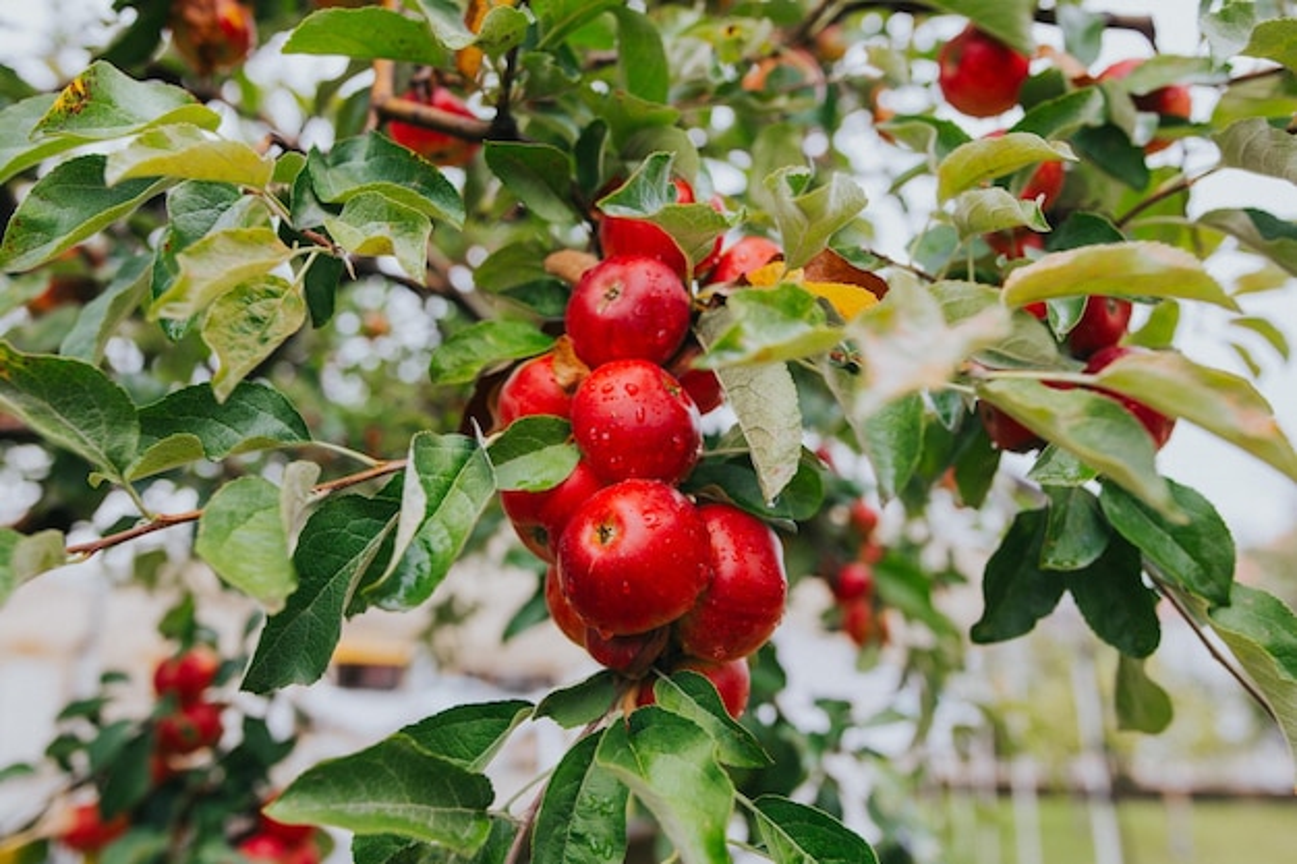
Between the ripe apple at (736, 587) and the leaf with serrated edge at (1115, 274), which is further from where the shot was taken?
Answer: the ripe apple
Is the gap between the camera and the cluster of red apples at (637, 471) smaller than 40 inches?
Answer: yes
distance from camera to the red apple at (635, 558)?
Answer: about 19.6 inches
